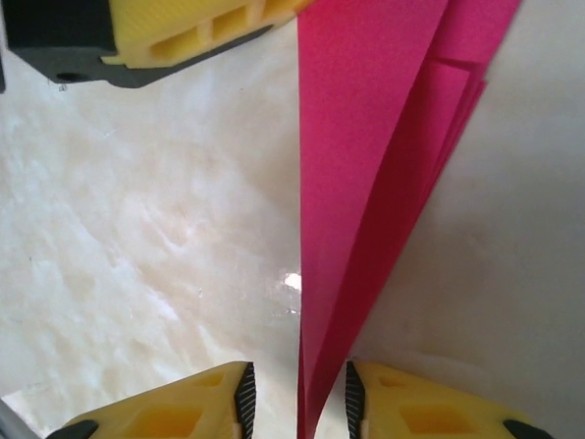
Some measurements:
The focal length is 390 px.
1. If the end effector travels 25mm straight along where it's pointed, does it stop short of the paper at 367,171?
no
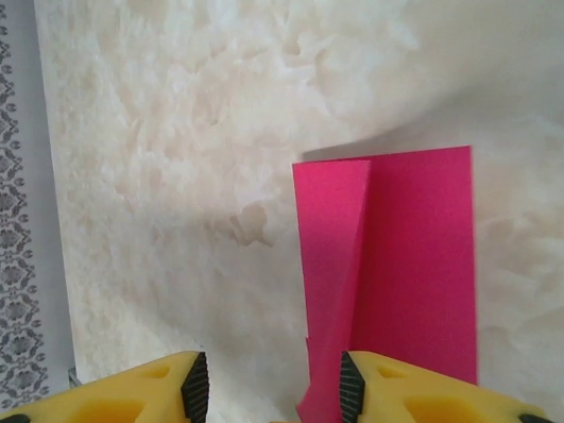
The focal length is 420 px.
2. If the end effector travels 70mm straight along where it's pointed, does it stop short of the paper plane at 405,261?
yes
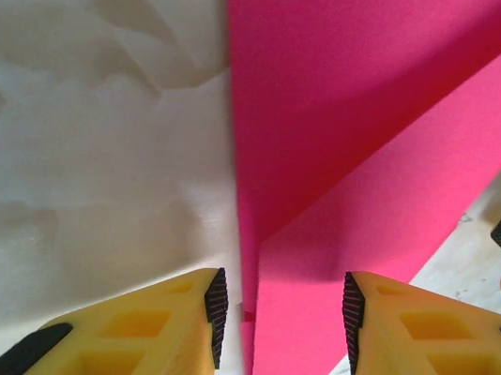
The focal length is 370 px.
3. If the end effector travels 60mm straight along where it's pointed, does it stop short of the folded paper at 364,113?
no
